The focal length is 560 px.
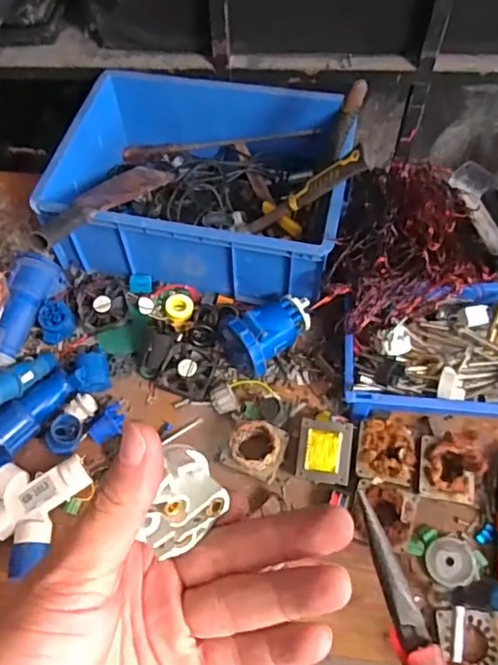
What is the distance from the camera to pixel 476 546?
792mm

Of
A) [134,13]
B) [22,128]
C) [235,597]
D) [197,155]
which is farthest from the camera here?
[22,128]

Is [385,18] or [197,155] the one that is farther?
[197,155]

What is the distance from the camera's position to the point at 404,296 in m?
0.878

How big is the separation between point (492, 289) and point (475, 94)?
2.241 feet

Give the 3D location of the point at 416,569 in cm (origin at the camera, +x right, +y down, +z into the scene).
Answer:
(22.9, 32.3, 78.2)

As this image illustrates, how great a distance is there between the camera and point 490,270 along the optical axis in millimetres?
875

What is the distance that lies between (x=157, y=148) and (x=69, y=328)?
1.477 ft

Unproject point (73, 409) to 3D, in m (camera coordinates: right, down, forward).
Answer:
(-0.271, 0.119, 0.861)

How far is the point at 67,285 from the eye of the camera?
97.0 cm

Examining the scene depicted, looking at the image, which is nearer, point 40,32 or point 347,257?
point 347,257

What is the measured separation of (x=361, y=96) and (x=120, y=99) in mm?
537

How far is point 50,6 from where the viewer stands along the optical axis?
106.6 cm

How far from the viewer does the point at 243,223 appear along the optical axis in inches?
38.97

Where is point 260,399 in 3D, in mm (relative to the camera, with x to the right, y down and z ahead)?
(18, 106, 894)

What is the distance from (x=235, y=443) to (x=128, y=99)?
74.9 cm

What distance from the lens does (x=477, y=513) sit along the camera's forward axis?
82.1cm

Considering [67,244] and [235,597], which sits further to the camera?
[67,244]

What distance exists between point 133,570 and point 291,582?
0.065m

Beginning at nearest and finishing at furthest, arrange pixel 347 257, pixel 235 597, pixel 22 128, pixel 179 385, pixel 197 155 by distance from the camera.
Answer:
pixel 235 597, pixel 347 257, pixel 179 385, pixel 197 155, pixel 22 128

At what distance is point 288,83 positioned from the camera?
1.069 meters

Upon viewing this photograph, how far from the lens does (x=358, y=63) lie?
1042 millimetres

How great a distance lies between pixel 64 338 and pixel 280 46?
0.658m
